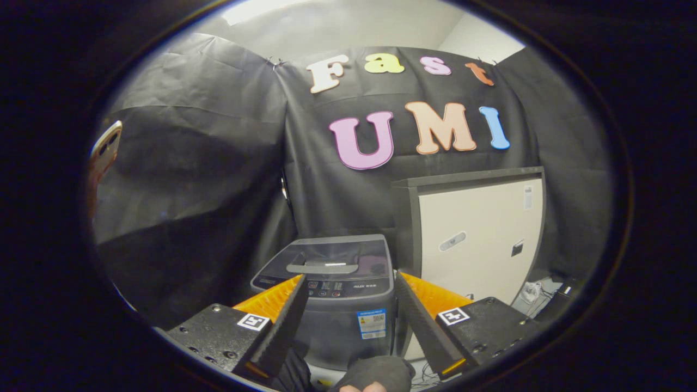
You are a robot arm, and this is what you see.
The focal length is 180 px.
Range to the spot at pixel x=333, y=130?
The camera sees the spot at pixel x=333, y=130 at a depth of 648 mm.

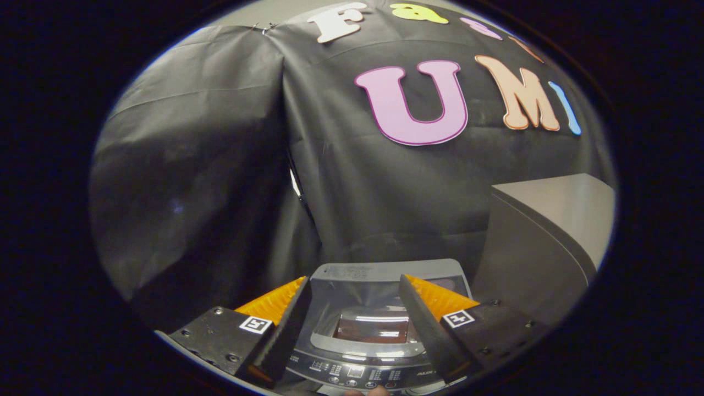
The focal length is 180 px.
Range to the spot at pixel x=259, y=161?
The camera sees the spot at pixel x=259, y=161 at a depth of 382 mm.

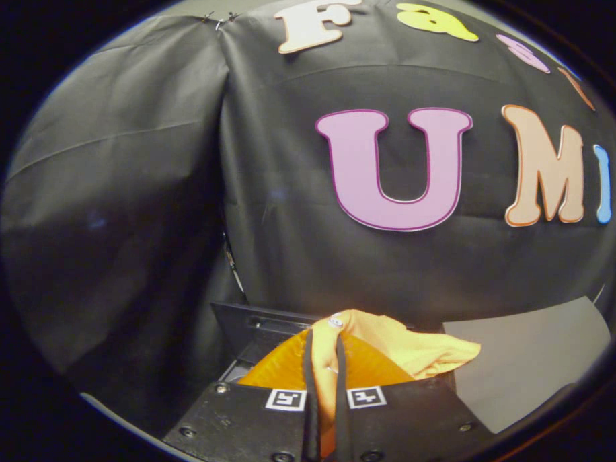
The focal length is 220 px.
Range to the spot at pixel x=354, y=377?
The camera sees the spot at pixel x=354, y=377 at a depth of 76 mm.

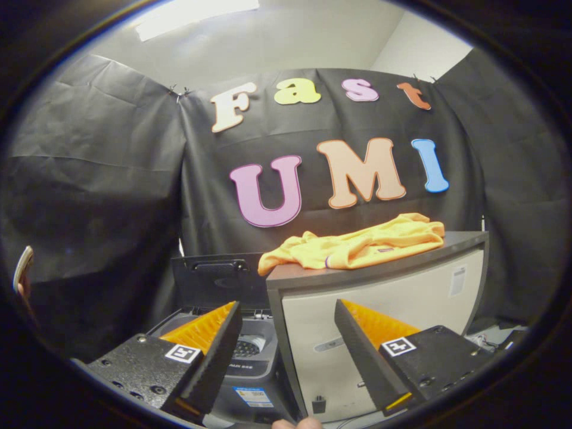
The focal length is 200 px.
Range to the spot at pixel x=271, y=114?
The camera sees the spot at pixel x=271, y=114 at a depth of 771 mm.

